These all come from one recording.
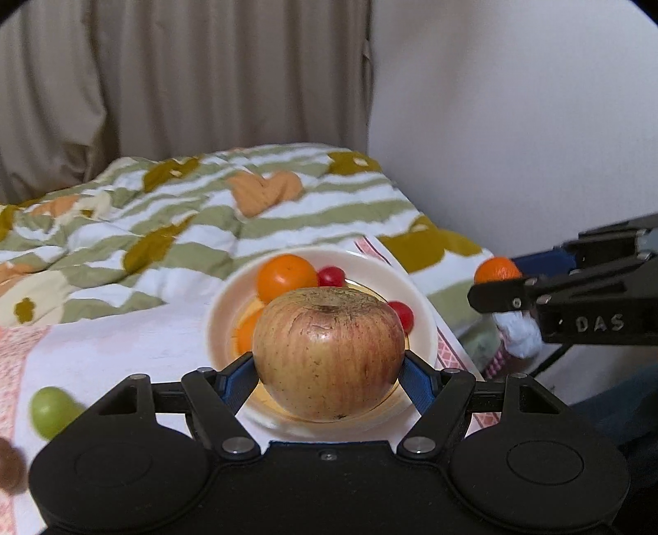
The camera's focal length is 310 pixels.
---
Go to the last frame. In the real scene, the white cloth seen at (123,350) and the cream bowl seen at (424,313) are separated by 29.7 centimetres, point to point.
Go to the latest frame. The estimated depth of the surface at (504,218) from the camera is 70.8 centimetres.
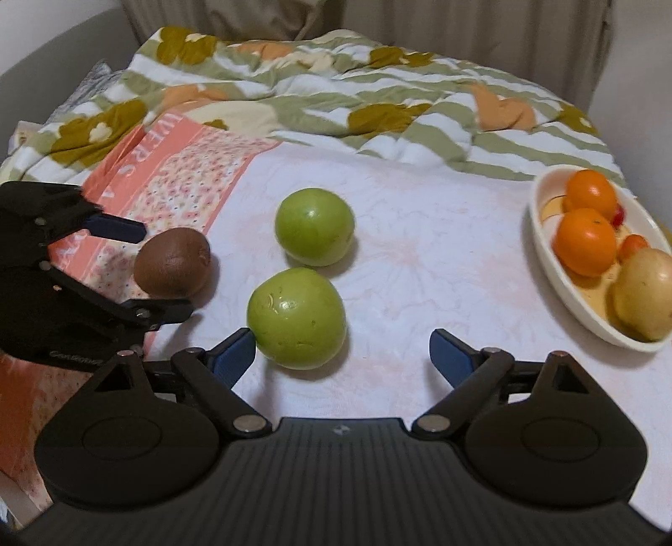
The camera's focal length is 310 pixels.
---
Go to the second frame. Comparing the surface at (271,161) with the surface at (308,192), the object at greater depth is the surface at (271,161).
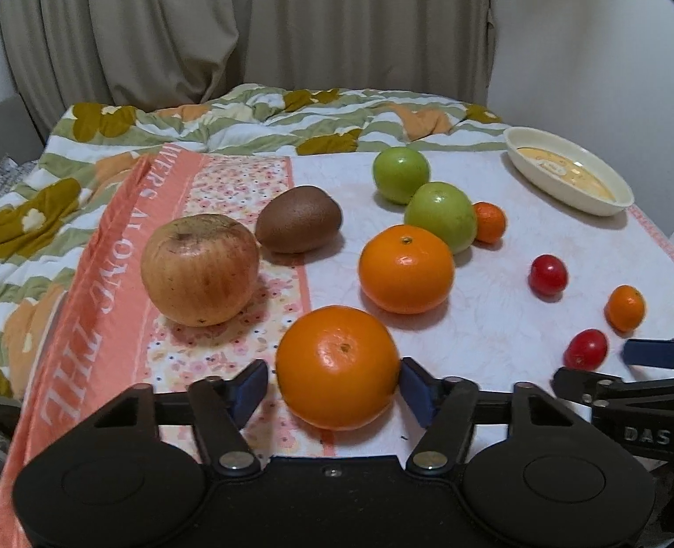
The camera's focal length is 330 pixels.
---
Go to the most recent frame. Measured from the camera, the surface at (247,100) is 104.2 centimetres away.
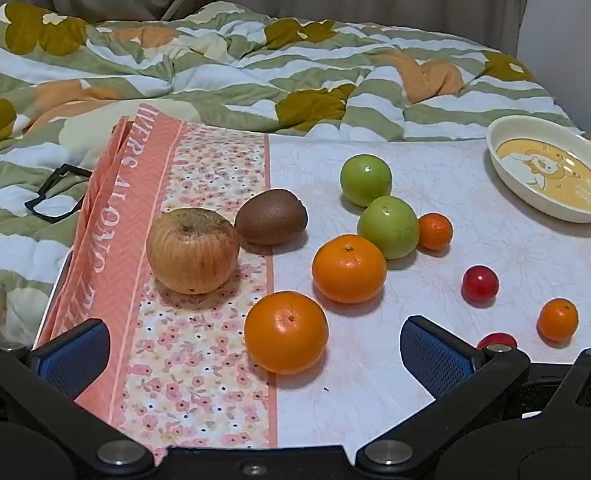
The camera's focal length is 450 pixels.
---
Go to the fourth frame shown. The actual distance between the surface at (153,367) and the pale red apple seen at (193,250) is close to 9.4 centimetres.
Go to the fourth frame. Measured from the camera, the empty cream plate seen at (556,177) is 51.3 centimetres away.
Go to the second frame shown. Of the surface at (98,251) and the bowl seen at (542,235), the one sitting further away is the surface at (98,251).
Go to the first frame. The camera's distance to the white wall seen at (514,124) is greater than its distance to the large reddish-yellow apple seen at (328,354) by 46.0 centimetres.
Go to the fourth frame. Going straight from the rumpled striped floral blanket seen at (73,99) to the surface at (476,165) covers 83.8 centimetres.
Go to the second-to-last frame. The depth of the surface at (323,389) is 12.3 centimetres.
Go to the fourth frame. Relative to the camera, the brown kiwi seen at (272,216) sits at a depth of 39.4 centimetres.
